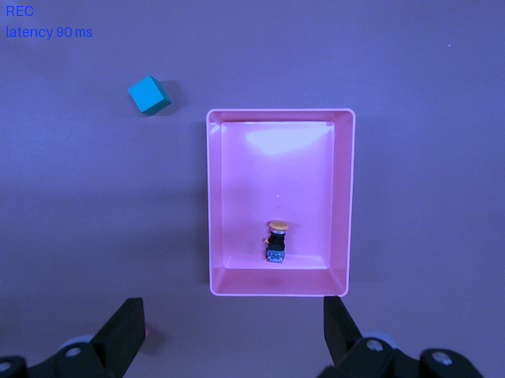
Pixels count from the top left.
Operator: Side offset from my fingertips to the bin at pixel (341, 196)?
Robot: right 170 mm
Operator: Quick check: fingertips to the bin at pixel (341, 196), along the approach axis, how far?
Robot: about 387 mm
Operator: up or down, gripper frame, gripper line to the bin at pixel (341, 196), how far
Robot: up 4 mm
